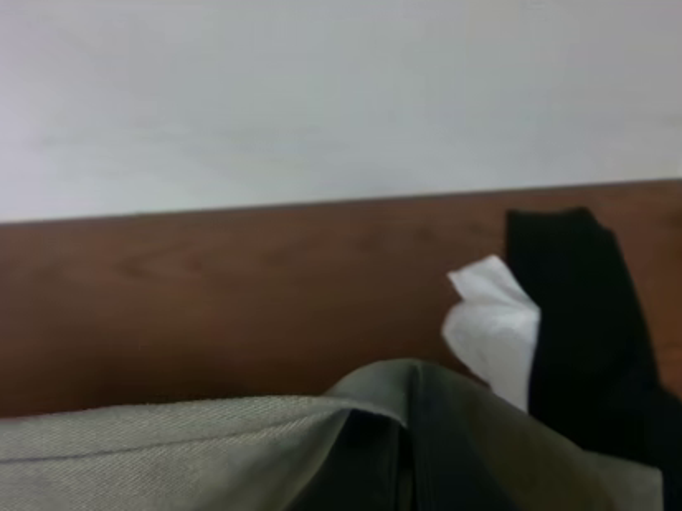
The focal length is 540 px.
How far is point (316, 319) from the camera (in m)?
0.69
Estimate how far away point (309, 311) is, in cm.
70.4
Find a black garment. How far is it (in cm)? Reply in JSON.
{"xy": [601, 401], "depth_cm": 56.7}
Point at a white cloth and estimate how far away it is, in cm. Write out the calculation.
Location: (491, 323)
Opposite edges: (443, 325), (536, 337)
Apparent span = sqrt((536 - 443)^2 + (337 - 325)^2) = 94 px
Real span ≈ 11.6 cm
Depth = focal length * real span / apparent span = 540 * 11.6 / 94 = 66.6 cm
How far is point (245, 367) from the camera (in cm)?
64.5
